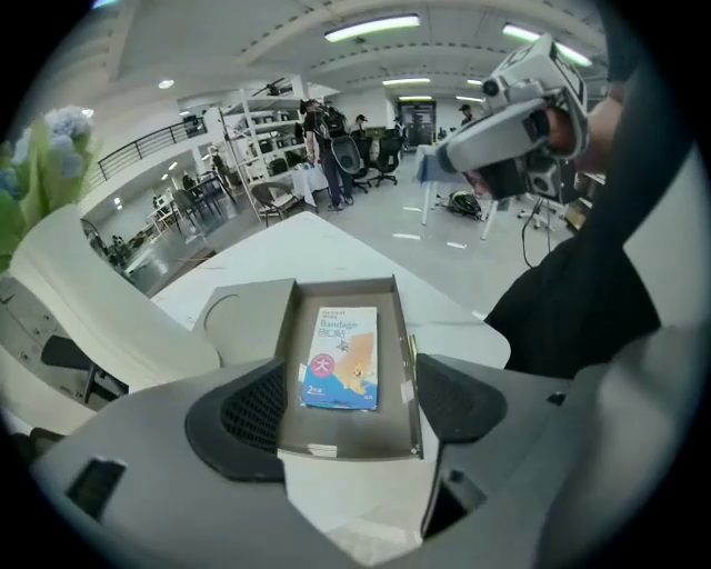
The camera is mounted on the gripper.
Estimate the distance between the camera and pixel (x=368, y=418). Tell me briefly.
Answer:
Pixel (x=368, y=418) lies at roughly 15.6 centimetres from the camera.
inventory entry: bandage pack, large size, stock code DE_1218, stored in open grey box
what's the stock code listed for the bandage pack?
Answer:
the stock code for the bandage pack is DE_1218.
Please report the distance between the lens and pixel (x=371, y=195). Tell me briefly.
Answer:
Pixel (x=371, y=195) appears at a camera distance of 278.0 centimetres.
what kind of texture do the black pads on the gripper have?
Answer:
they have a mesh-like grid texture.
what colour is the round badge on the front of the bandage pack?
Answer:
pinkish red
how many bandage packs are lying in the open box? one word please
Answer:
one
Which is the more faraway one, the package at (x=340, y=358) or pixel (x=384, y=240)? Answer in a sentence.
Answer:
Checking the package at (x=340, y=358) against pixel (x=384, y=240), the farther from the camera turns out to be pixel (x=384, y=240).
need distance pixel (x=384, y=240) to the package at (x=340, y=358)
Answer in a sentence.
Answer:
The actual distance between pixel (x=384, y=240) and the package at (x=340, y=358) is close to 165.6 centimetres.
